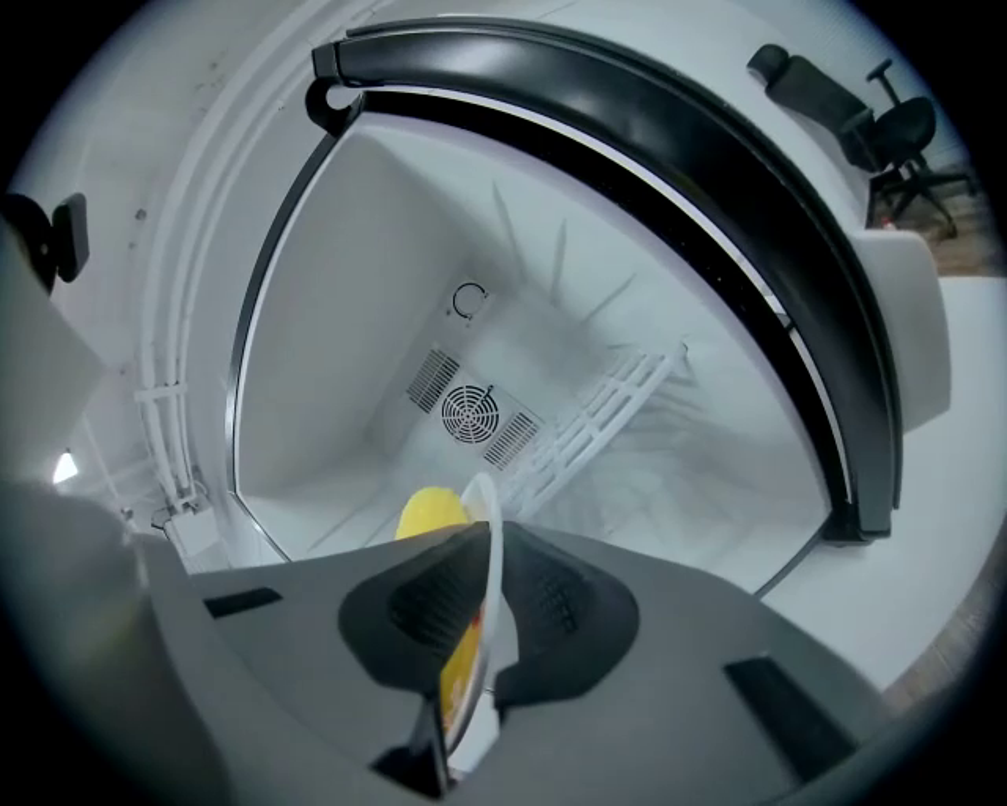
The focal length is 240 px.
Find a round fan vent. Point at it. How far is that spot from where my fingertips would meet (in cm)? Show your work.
Where the fingertips would meet: at (483, 515), depth ≈ 10.7 cm
Round fan vent: at (468, 411), depth ≈ 32.4 cm
Ahead = object depth − fingertip depth = 32.4 − 10.7 = 21.7 cm
Right of the fingertips ≈ -3.4 cm
Down from the fingertips ≈ -4.3 cm
Straight-line distance = √(ahead² + right² + down²) = √(21.7² + (-3.4)² + (-4.3)²) = 22.4 cm
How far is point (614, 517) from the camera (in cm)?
30.0
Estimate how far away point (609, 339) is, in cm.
21.3
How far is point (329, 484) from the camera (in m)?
0.28
